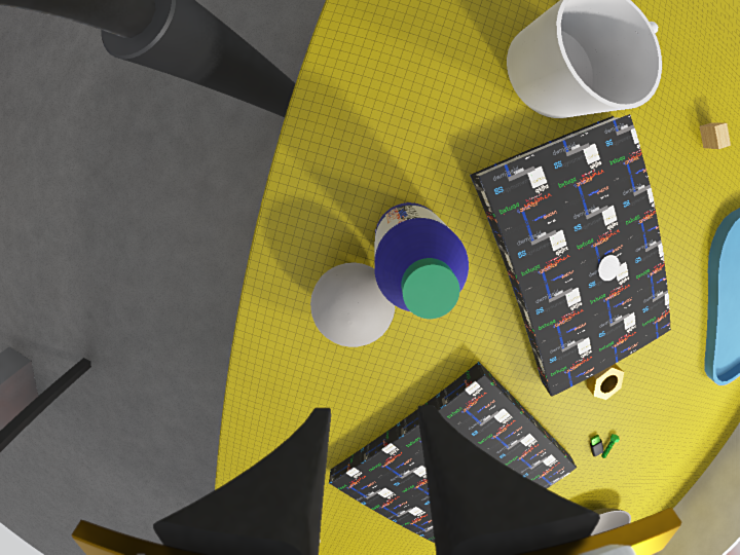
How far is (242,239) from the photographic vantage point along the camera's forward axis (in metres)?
1.097

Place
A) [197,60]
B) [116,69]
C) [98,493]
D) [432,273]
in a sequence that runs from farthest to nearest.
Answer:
[98,493]
[116,69]
[197,60]
[432,273]

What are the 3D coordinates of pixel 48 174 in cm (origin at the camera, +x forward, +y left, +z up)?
(102.2, 121.6, 39.1)

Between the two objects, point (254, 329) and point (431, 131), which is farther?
point (254, 329)

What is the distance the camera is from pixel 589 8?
201 millimetres

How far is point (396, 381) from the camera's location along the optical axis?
37.3 centimetres

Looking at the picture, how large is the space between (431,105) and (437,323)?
0.198 meters

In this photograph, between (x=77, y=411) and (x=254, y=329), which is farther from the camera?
(x=77, y=411)

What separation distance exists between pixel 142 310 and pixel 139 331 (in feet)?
0.304

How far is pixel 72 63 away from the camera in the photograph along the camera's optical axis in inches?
35.25

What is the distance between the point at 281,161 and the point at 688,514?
0.899 metres

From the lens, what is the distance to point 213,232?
1091 mm

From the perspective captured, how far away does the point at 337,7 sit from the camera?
26.4 cm

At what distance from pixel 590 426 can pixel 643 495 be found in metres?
0.281

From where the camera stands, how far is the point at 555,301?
0.313 m

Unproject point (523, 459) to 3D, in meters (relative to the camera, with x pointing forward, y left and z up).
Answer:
(0.378, -0.179, -0.212)

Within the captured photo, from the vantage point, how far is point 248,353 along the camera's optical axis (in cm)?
36.6
